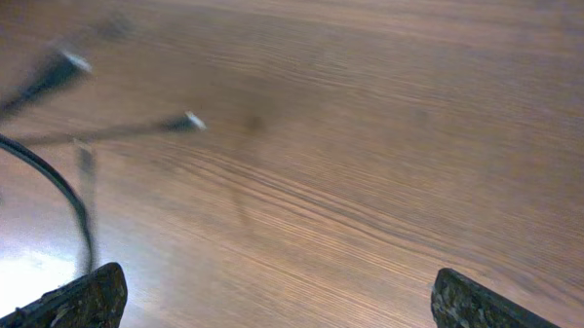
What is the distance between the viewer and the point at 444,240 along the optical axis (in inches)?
13.46

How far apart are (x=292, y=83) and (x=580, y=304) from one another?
15.34 inches

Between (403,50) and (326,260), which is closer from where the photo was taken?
(326,260)

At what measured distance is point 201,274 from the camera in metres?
0.375

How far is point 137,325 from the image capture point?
0.368 metres

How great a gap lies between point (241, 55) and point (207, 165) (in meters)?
0.176

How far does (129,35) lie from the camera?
0.528 m

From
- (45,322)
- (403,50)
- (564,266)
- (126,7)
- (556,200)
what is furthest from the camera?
(126,7)

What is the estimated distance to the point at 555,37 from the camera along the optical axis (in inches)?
15.57

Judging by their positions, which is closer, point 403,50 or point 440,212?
point 440,212

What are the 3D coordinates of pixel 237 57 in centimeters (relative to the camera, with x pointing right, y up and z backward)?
(-8.2, 15.9, -47.1)

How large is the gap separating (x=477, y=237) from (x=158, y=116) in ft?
1.437

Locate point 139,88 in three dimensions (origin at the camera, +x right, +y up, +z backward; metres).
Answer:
(-0.237, 0.119, -0.485)

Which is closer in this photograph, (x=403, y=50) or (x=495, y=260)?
(x=495, y=260)

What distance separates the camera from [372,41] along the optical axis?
1.441 ft

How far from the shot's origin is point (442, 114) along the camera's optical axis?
15.27 inches

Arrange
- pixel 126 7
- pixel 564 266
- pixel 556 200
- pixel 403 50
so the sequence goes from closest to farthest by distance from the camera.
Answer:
pixel 564 266, pixel 556 200, pixel 403 50, pixel 126 7

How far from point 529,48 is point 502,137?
0.420ft

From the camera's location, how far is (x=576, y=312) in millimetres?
302

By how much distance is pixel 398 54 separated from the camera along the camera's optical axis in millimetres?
426

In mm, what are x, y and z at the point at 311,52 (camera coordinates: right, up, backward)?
(27, 159, -451)

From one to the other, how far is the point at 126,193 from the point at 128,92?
0.165m

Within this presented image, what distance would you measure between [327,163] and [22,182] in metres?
0.462
